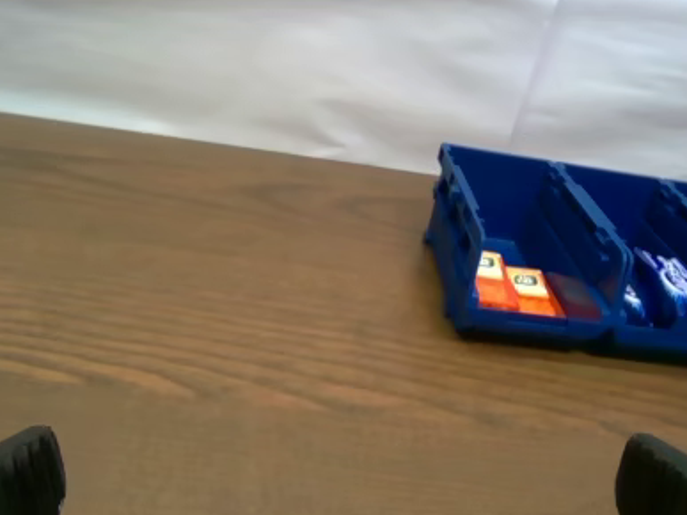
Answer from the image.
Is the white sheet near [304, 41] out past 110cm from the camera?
No
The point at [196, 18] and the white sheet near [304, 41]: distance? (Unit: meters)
0.103m
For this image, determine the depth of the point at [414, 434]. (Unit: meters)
0.320m
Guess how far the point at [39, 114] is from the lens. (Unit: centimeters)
58.5cm
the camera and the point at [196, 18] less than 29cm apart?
No
